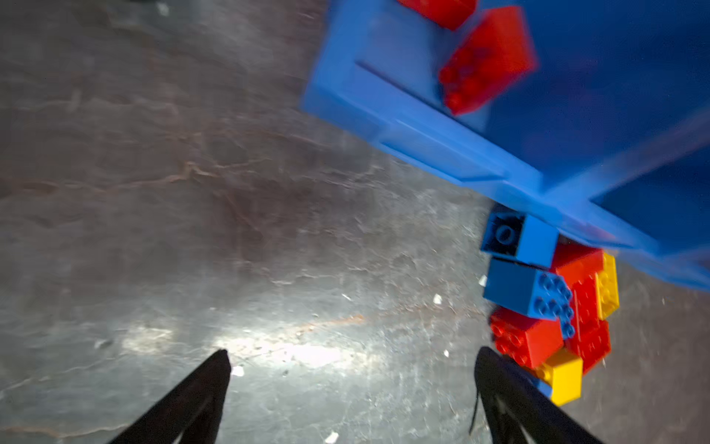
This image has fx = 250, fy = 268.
For the shortest reach from an image edge to the yellow brick located at [560, 370], should the arm enter from the left or right edge?
Answer: right
If you push the yellow brick located at [560, 370] sideways from its left side, as seen from the camera, does it move toward the gripper or away from the gripper?
Answer: away from the gripper
If the photo were rotated 90 degrees clockwise, which would be further left: the yellow brick located at [560, 370] or the small blue brick located at [521, 239]?
Answer: the yellow brick
With the camera held level facing south, which way from centre lies the small blue brick located at [521, 239], west or east?
Answer: west
